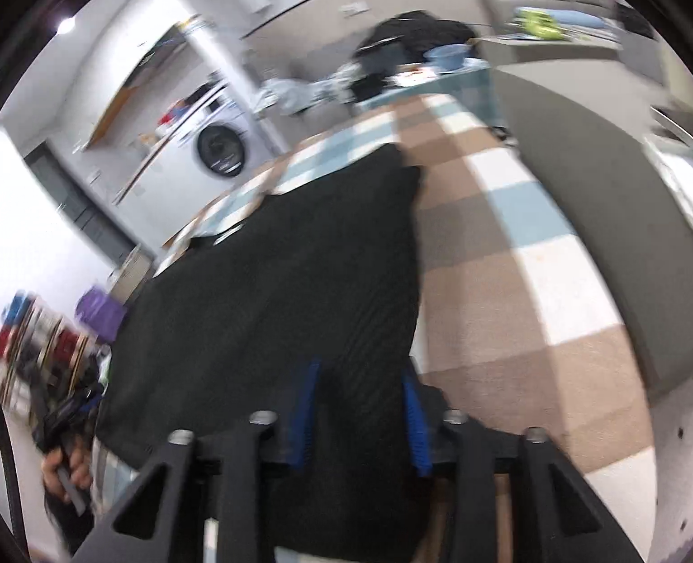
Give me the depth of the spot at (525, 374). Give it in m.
approx. 0.105 meters
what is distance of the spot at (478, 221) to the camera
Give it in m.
approx. 0.178 meters
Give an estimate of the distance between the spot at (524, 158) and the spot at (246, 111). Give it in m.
approx. 2.136 meters
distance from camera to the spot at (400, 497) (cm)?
approx. 9.1 centimeters
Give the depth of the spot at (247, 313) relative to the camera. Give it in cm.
approx. 21.3 centimeters
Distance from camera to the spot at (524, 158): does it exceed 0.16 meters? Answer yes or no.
yes
